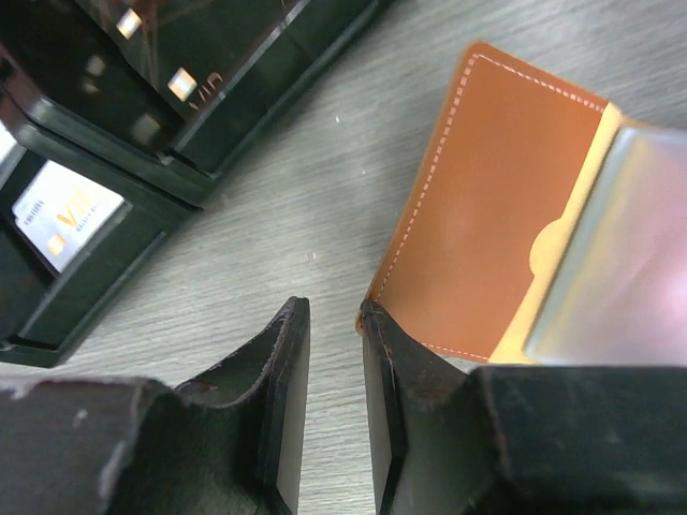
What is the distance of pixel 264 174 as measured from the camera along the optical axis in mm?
198

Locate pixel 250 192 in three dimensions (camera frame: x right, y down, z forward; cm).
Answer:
(-4.5, -3.2, 20.1)

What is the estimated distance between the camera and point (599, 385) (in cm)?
3.3

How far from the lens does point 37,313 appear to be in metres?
0.19

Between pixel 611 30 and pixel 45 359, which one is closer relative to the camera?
pixel 611 30

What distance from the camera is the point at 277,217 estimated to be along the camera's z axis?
0.655 ft

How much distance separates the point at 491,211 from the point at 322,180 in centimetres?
7.9

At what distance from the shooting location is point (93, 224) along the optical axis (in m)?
0.22

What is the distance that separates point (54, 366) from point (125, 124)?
13.2 cm

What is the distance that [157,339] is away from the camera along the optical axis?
0.747 feet

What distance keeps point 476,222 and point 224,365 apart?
9.8 cm

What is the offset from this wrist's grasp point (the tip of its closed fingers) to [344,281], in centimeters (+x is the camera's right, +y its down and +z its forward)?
(0.3, -0.8, 4.7)

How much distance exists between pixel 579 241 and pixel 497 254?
31 mm

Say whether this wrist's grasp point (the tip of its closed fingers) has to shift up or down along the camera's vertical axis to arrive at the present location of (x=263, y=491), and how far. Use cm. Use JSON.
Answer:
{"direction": "down", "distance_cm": 2.0}

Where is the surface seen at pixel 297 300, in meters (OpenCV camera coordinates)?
(-0.016, 0.014, 0.146)

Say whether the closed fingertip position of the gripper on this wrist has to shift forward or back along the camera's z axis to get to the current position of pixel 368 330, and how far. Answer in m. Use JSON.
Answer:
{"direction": "back", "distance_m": 0.035}

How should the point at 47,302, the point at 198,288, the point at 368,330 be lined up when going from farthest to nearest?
1. the point at 198,288
2. the point at 47,302
3. the point at 368,330

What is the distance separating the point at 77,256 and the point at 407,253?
0.456 ft

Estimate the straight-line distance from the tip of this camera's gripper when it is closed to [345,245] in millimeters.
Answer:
51

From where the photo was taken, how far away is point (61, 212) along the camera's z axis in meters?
0.22

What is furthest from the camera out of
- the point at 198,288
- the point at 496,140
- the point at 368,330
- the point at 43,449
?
the point at 198,288

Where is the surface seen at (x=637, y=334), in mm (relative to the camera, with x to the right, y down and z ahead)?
(107, 27, 153)

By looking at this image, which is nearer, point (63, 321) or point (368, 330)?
point (368, 330)

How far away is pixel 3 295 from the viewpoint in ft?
0.68

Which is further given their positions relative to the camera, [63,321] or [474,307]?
[63,321]

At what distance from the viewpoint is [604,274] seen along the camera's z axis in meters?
0.15

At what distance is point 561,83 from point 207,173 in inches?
5.09
